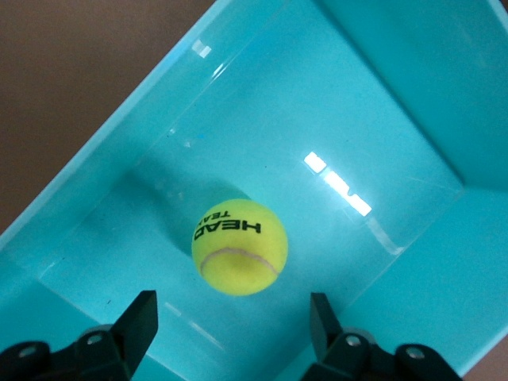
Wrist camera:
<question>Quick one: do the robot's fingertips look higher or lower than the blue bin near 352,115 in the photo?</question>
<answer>lower</answer>
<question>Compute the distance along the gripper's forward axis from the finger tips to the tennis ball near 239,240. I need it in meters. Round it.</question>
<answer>0.02 meters</answer>
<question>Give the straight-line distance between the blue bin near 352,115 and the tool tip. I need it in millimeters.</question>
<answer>169 millimeters</answer>
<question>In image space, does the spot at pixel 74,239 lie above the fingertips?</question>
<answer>yes</answer>
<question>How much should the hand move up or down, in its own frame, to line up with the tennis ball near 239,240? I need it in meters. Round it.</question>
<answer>up: 0.03 meters</answer>
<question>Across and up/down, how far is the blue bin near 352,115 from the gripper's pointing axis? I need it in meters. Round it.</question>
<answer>right: 0.09 meters and up: 0.11 meters</answer>
